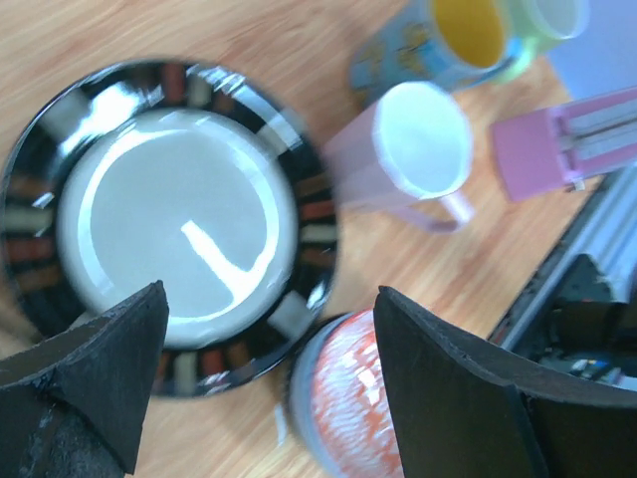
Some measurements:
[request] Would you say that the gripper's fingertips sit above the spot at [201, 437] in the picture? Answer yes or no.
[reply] Yes.
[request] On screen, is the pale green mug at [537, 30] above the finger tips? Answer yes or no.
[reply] Yes.
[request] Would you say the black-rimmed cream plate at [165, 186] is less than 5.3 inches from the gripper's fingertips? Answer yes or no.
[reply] No.
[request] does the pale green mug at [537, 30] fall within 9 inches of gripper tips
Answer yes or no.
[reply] No.
